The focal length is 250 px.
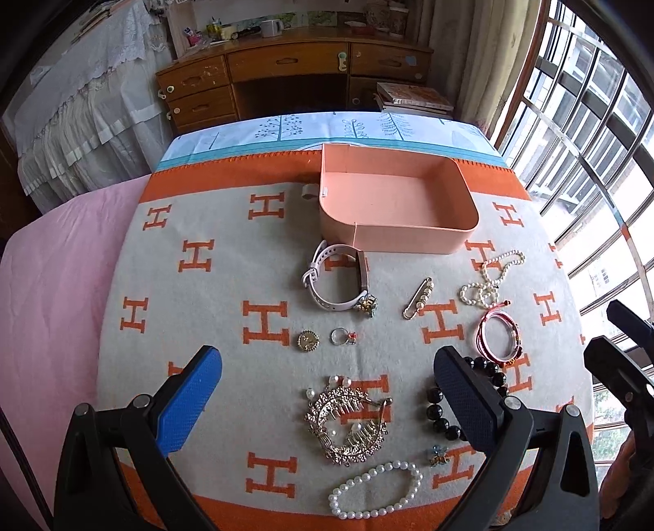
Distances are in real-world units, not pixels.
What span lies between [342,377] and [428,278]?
13.4 cm

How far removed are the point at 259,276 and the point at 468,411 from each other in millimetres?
228

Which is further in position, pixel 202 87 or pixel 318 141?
pixel 202 87

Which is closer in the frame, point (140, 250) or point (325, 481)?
point (325, 481)

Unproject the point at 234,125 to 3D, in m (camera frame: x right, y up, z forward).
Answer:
(-0.181, 0.301, 0.408)

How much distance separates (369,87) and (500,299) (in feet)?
3.33

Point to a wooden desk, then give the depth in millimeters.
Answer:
[285,82], 923 millimeters

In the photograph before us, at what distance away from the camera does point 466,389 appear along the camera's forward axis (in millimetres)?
77

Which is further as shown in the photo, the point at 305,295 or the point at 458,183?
the point at 458,183

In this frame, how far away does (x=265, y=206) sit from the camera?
0.985 ft

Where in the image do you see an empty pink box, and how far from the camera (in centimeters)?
[393, 204], 29.8 centimeters

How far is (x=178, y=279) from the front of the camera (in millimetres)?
258

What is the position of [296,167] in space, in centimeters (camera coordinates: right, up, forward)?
(-4.0, 15.5, 33.0)

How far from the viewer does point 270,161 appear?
0.34 metres

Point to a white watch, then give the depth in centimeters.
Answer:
(335, 278), 25.5 centimeters

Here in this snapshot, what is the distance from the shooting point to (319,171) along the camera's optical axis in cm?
32.6

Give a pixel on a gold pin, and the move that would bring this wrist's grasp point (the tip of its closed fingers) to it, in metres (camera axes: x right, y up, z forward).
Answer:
(417, 298), offset (0.093, 0.013, 0.112)

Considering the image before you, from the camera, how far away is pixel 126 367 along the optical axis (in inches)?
8.25

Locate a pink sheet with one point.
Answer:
(48,311)

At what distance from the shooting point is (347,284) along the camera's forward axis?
252 mm

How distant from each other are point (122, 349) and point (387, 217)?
0.36 meters

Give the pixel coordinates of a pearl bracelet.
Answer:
(376, 494)

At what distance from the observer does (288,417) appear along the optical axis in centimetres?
19.6
